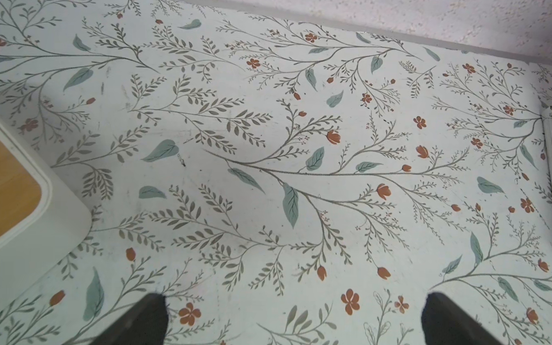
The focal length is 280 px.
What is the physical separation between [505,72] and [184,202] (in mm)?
475

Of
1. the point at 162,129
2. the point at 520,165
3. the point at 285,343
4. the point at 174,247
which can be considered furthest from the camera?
the point at 520,165

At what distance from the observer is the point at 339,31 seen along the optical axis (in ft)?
1.23

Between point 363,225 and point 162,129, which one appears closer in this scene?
point 363,225

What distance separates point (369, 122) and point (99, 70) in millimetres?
302

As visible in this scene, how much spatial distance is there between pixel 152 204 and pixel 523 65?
1.787ft

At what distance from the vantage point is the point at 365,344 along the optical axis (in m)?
0.22

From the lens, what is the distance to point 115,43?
0.33m

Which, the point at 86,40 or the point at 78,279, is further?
the point at 86,40

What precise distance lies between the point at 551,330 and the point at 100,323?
37.7 cm

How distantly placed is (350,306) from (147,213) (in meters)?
0.19

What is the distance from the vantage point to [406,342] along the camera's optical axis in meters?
0.23

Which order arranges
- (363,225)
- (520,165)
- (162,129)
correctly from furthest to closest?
1. (520,165)
2. (162,129)
3. (363,225)

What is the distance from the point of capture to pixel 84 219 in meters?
0.23

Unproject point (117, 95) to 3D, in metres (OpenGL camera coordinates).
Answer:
(-0.162, 0.076, -0.298)

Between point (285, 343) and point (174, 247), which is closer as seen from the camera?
point (285, 343)

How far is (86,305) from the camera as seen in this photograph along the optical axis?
22.1 cm

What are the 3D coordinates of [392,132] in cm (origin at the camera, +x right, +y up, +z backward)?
(13.8, 4.4, -31.1)

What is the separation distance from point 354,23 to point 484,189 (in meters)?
0.29

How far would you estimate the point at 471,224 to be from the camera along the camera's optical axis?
27.3cm

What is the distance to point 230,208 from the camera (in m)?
0.26

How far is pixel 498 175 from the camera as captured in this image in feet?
0.98

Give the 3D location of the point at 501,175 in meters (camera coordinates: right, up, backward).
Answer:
(0.266, -0.003, -0.301)
